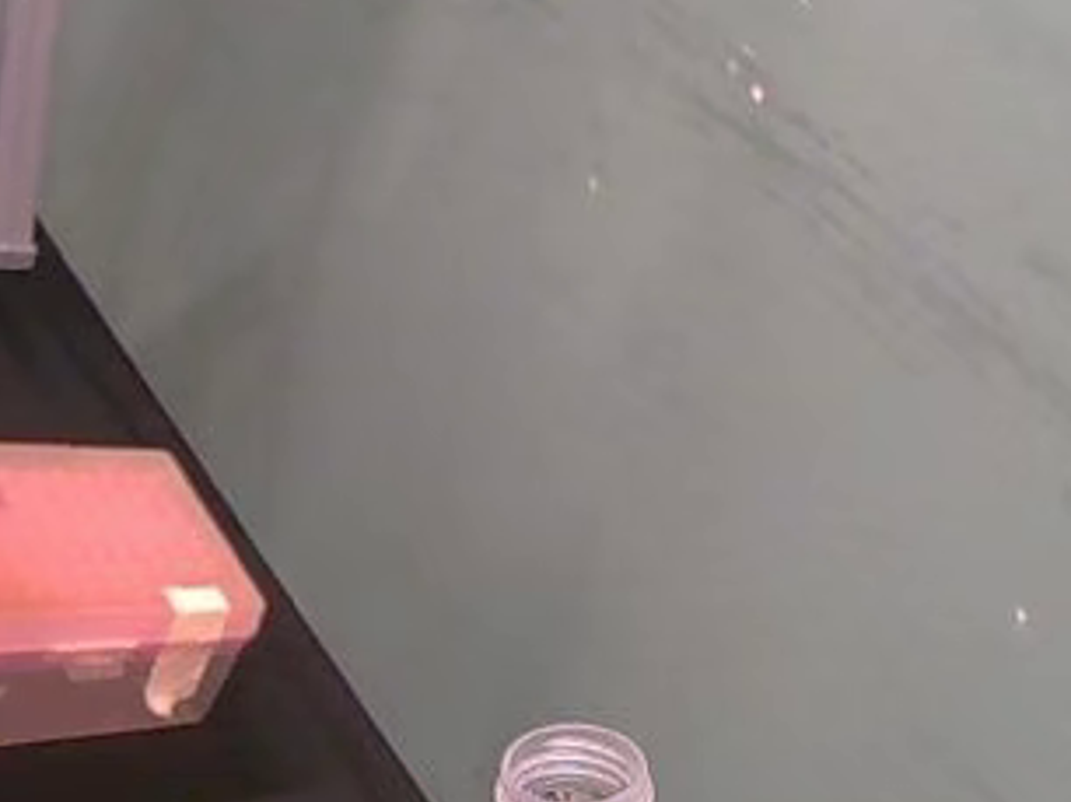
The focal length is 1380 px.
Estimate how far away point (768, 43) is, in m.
0.80
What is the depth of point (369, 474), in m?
1.04
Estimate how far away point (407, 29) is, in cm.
101.2
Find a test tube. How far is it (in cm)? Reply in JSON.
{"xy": [575, 793], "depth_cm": 14.9}
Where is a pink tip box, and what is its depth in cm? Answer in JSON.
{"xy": [1, 590], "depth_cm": 38.6}
